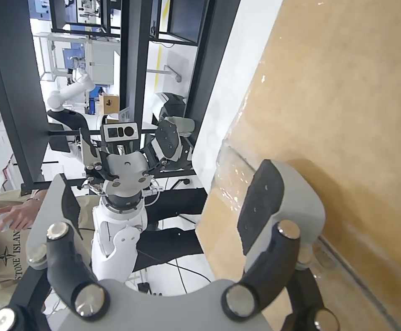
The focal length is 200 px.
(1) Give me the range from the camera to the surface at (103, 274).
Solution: Approximately 410 mm
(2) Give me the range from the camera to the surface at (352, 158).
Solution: Approximately 84 mm
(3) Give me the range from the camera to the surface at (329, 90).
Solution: Approximately 86 mm
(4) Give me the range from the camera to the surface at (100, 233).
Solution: Approximately 362 mm
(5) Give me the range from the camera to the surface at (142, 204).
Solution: Approximately 368 mm
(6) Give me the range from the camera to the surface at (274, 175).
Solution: Approximately 92 mm
